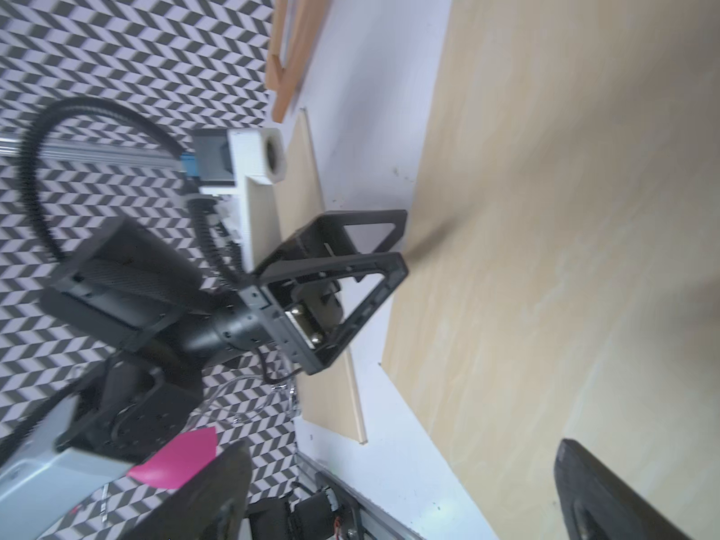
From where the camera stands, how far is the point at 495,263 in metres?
0.166

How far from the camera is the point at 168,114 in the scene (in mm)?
698

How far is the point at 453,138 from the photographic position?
182mm

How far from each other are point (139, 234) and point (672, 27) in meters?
0.288

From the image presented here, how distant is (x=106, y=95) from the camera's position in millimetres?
627

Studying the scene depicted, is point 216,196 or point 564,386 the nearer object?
point 564,386

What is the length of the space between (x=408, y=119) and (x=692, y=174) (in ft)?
0.518

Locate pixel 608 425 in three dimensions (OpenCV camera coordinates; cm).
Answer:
(10.9, 6.4, 12.6)

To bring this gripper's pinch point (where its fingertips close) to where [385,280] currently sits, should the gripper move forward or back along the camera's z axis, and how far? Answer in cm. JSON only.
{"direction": "forward", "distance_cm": 8.6}

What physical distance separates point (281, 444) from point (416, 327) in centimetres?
70.4

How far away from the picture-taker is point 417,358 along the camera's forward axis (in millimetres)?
240

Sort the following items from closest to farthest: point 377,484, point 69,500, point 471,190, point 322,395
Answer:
point 471,190
point 69,500
point 377,484
point 322,395

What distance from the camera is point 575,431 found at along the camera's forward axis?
5.45 inches

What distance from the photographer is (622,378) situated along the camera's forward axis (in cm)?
12.0

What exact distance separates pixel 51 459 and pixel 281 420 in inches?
24.67

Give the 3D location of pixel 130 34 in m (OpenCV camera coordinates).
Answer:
(-0.379, -0.363, 0.530)

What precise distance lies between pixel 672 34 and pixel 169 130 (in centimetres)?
87.5

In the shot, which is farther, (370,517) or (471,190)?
(370,517)

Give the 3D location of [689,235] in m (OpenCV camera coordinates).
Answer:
(0.113, -0.011, 0.098)

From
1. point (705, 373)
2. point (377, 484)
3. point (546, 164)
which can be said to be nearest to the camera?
point (705, 373)

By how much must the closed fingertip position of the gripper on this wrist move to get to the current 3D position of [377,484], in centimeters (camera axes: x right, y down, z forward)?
(1.0, 17.3, 24.4)

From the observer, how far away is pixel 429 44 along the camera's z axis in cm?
19.2

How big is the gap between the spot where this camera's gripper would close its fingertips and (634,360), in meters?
0.105

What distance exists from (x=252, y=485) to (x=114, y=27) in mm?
883

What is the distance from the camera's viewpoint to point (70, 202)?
0.700 meters

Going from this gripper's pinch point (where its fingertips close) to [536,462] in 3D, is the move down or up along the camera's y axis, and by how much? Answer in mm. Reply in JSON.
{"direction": "down", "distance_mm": 45}

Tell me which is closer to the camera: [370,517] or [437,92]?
[437,92]
